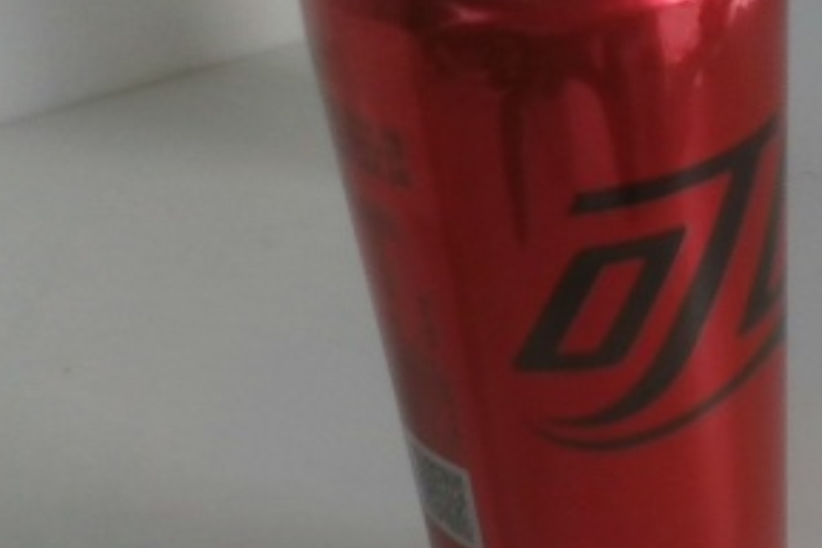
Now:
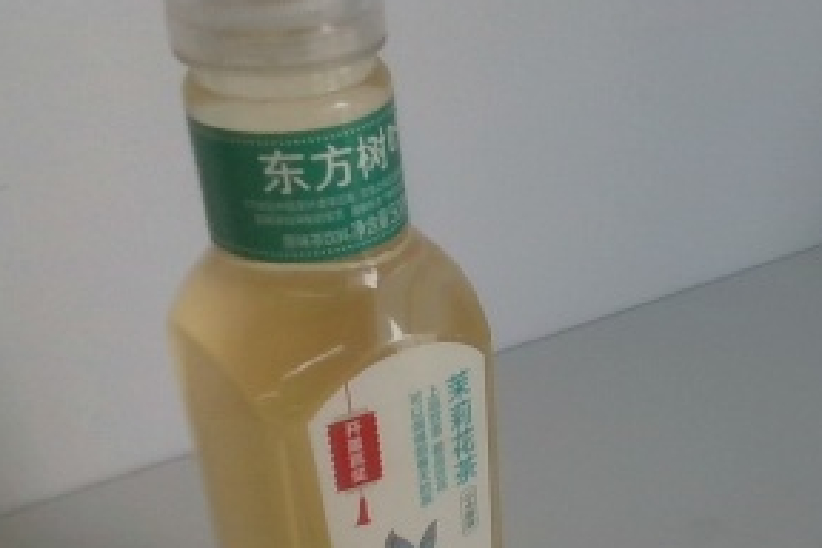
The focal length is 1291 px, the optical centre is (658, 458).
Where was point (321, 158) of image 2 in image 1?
out of view
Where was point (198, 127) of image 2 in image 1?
out of view
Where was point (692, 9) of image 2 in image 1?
out of view
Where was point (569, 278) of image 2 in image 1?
out of view
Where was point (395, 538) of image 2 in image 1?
out of view
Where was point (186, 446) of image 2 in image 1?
hidden
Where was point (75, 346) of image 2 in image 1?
out of view
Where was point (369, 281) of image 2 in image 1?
out of view
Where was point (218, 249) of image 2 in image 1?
out of view
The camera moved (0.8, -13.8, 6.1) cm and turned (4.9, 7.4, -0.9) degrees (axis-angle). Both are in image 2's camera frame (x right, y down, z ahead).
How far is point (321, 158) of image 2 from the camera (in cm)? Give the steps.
In image 1: out of view, so can't triangulate
Depth by eye ≈ 24.9 cm
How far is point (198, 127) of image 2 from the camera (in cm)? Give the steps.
In image 1: out of view, so can't triangulate
Depth by eye ≈ 25.0 cm
